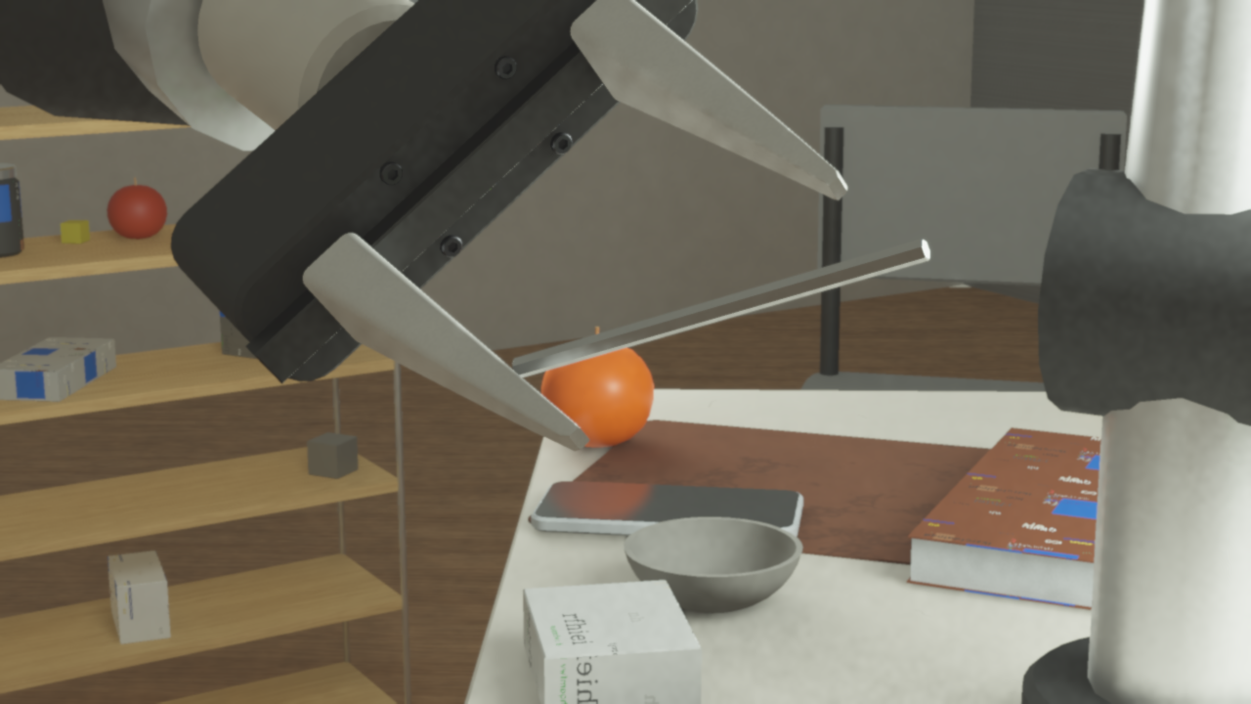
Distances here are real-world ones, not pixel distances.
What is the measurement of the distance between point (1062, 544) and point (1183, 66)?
1.045 feet

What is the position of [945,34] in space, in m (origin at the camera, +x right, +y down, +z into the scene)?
(0.923, -0.914, 5.467)

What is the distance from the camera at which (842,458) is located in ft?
3.80

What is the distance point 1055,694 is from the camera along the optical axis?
734mm

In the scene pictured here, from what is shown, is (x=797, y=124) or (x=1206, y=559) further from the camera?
(x=797, y=124)

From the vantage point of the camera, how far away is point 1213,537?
2.261 ft

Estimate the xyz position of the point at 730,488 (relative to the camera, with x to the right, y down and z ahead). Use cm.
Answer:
(5.9, 7.7, 107.3)

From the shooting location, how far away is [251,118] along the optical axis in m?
0.52

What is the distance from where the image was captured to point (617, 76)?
15.96 inches

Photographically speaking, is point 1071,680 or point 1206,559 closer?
point 1206,559

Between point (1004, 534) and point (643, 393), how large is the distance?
290 millimetres

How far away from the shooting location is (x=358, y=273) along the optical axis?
1.281ft

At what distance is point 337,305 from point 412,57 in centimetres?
6.8

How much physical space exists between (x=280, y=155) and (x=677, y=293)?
15.552 feet

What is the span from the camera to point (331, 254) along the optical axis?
0.40 m

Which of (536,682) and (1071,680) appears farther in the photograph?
(536,682)

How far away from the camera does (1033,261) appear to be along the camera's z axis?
8.733ft
